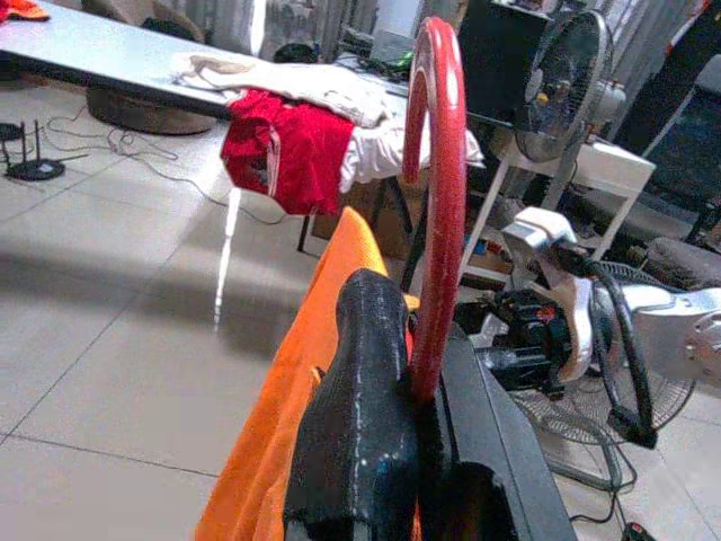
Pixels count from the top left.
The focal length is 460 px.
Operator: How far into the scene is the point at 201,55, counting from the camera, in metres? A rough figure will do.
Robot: 0.84 m, roughly.
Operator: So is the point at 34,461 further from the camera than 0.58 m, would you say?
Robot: Yes.
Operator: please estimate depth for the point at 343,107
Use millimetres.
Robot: Roughly 850 mm.
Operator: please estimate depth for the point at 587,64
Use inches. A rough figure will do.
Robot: The depth is 47 in.
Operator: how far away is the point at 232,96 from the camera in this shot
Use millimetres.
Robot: Roughly 838 mm from the viewpoint.
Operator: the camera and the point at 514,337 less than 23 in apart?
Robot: Yes.
